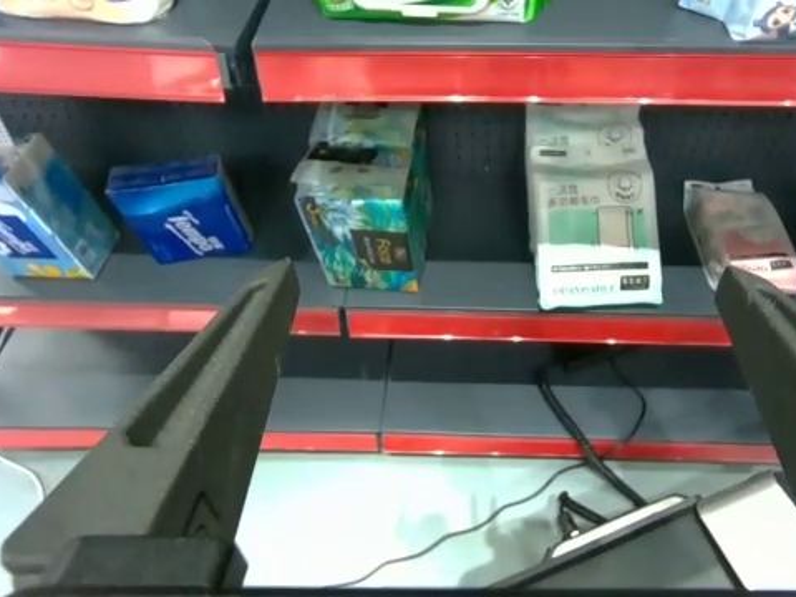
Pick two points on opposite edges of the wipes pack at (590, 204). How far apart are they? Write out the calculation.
True size ≈ 17.7 cm
Edge pixels: (529, 208), (654, 200)
Size in the image = √((654 - 529)² + (208 - 200)²) = 125 px
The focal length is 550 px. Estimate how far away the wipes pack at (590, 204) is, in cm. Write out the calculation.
Distance from the camera = focal length · true size / size in the image = 550 · 17.7 / 125 = 77.9 cm
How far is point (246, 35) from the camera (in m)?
0.458
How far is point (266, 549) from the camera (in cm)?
108.1
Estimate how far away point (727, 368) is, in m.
1.120
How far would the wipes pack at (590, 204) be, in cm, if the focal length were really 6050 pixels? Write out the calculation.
Distance from the camera = focal length · true size / size in the image = 6050 · 17.7 / 125 = 856.7 cm
